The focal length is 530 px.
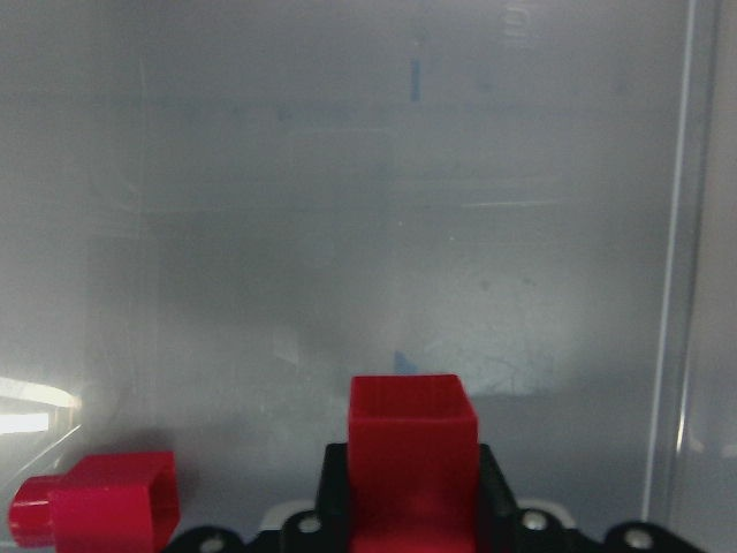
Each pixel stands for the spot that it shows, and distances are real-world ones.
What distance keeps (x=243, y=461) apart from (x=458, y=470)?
13.0 centimetres

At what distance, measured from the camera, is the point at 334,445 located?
156mm

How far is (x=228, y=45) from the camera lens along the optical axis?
21.6 centimetres

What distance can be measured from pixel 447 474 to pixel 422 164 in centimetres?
13.3

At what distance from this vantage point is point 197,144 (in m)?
0.219

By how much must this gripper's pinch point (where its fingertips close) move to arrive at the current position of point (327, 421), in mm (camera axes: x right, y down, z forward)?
(-32, 5, 71)

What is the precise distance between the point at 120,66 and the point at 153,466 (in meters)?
0.161

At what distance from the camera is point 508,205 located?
0.228 metres

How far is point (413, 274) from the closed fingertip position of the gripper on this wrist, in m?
0.090

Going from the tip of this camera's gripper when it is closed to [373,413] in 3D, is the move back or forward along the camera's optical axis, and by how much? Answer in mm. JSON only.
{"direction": "back", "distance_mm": 24}

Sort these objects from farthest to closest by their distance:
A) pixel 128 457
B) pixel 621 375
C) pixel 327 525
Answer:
1. pixel 621 375
2. pixel 128 457
3. pixel 327 525

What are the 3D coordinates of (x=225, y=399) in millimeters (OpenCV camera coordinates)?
(-64, 53, 229)

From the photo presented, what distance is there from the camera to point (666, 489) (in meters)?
0.243

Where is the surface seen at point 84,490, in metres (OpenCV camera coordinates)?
(-0.106, 0.079, 0.195)

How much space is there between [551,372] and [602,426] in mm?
35

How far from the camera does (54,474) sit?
22.7 centimetres

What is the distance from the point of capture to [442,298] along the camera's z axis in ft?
0.754

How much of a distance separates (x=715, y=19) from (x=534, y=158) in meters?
0.096

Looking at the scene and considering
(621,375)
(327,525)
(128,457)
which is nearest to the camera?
(327,525)

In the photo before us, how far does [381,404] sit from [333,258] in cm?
9.7

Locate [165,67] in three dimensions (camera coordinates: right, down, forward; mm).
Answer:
(-84, -84, 215)

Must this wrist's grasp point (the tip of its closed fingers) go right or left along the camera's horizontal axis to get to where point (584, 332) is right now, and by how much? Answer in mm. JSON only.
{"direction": "right", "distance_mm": 81}

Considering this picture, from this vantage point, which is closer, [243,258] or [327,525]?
[327,525]

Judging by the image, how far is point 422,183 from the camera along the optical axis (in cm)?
22.5

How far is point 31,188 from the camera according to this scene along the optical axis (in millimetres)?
217

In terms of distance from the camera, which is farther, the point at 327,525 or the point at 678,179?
the point at 678,179

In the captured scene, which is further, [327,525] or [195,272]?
[195,272]
